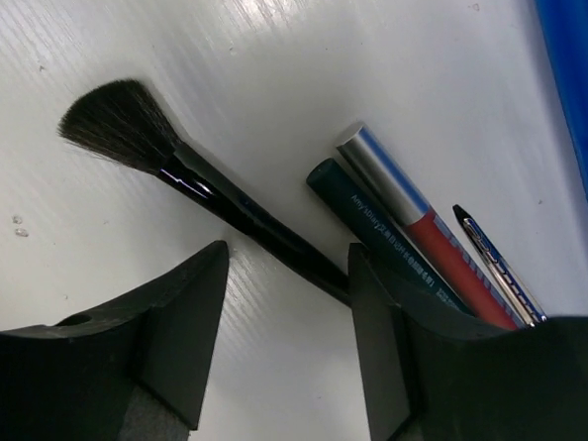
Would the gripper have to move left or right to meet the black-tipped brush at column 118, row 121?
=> Left.
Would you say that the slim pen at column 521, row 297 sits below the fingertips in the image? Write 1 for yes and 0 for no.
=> 1.
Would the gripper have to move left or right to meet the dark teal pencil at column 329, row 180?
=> Right.
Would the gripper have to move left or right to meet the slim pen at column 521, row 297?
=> Right.
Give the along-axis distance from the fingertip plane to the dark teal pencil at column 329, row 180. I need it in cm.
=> 1.0 centimetres.
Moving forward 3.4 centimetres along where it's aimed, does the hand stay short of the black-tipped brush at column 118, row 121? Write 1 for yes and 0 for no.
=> 0
